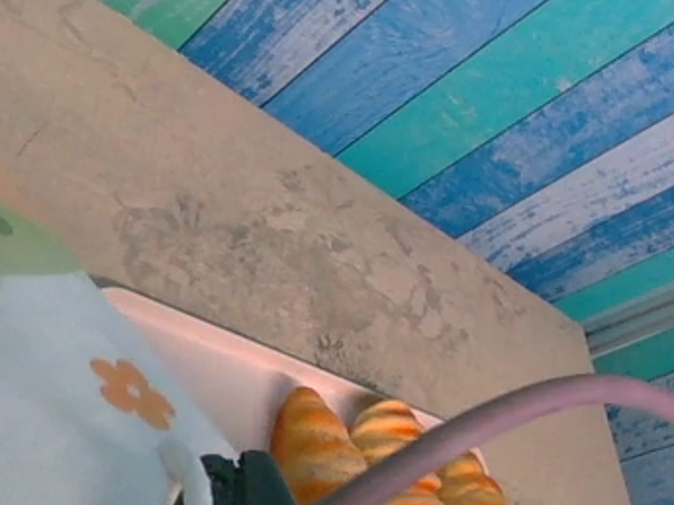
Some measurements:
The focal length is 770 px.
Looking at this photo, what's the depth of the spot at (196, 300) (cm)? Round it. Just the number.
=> 49
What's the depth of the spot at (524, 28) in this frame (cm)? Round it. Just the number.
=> 65
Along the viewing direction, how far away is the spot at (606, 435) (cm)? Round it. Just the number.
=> 88
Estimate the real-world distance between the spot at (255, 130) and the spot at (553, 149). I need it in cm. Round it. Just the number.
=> 30
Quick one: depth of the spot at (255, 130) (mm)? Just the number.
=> 634
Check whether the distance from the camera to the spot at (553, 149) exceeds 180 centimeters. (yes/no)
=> No
